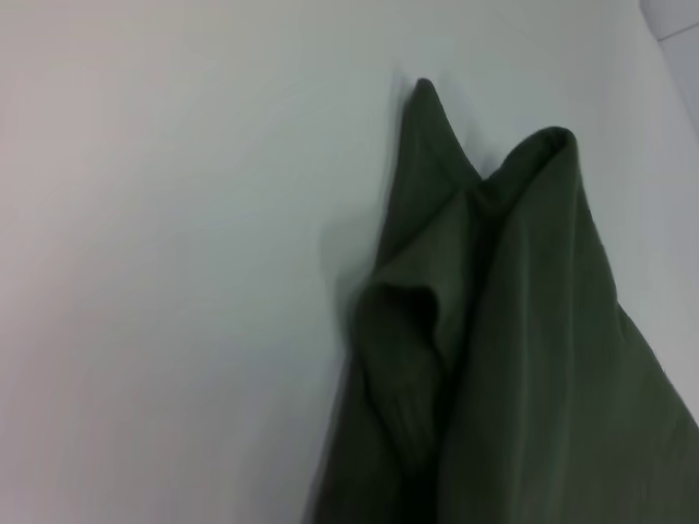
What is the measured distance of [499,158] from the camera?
0.36 metres

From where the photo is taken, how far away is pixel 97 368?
0.15 metres

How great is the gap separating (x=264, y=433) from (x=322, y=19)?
161 millimetres

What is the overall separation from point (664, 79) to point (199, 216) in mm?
894

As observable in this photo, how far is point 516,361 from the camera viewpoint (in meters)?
0.25

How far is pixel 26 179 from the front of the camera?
0.15 metres

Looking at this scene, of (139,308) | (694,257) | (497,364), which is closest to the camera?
(139,308)

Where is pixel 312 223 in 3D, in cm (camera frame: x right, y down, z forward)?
(-1.0, -1.5, 22.2)

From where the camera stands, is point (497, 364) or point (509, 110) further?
point (509, 110)

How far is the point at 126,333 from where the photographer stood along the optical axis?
0.16m

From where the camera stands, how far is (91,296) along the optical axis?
152mm

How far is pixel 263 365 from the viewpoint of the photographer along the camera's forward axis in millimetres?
189

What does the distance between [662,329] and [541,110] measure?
0.742ft

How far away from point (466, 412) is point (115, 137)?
14.9cm

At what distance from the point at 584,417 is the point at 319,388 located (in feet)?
0.62

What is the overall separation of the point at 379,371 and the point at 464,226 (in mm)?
96

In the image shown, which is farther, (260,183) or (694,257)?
(694,257)

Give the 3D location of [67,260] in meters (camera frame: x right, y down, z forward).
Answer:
(-0.062, -0.001, 0.150)

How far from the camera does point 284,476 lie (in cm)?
18.5

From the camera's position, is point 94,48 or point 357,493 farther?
point 357,493

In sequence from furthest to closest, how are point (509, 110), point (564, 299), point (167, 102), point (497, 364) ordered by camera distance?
point (509, 110), point (564, 299), point (497, 364), point (167, 102)

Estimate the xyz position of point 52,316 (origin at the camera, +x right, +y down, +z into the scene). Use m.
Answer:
(-0.062, 0.011, 0.145)

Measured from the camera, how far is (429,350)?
0.24 m
